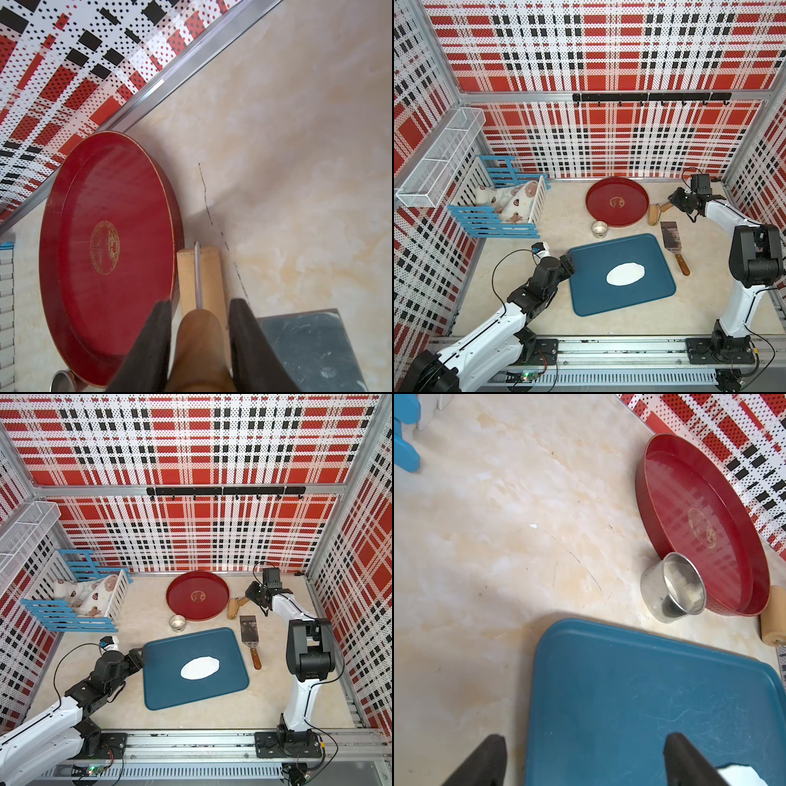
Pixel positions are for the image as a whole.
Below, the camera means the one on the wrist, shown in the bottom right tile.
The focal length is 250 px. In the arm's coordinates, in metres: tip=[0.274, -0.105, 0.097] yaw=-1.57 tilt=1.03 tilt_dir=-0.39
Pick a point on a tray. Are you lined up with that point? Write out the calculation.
Tray: pixel (608, 678)
Where the gripper would land if lowered straight down: (514, 742)
Error right in the image ≈ 0.076 m
Error up in the image ≈ 0.046 m
Image right, in the arm's axes = (cos(yaw), sin(yaw)) = (cos(-1.57), sin(-1.57)) = (0.001, -1.000)
Image up, in the arm's axes = (-sin(yaw), cos(yaw)) = (1.000, 0.001)
Move = error right × image right + error up × image up = 0.076 × (0.001, -1.000) + 0.046 × (1.000, 0.001) = (0.046, -0.076) m
Goal = tip + move = (0.274, -0.105) + (0.046, -0.076) = (0.320, -0.181) m
Distance to move = √(0.046² + (-0.076)²) = 0.089 m
Lined up (within 0.02 m)? 0.089 ≥ 0.02, so no
